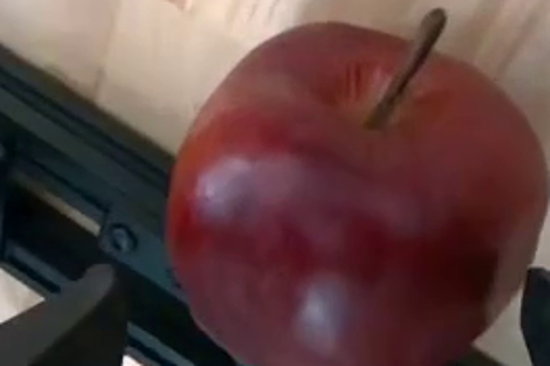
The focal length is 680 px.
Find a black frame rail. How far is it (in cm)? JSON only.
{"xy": [11, 215], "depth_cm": 21.0}
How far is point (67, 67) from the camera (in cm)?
18.7
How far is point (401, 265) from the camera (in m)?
0.106
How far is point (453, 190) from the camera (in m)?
0.108
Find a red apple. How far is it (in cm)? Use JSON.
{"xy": [355, 215], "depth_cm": 10.5}
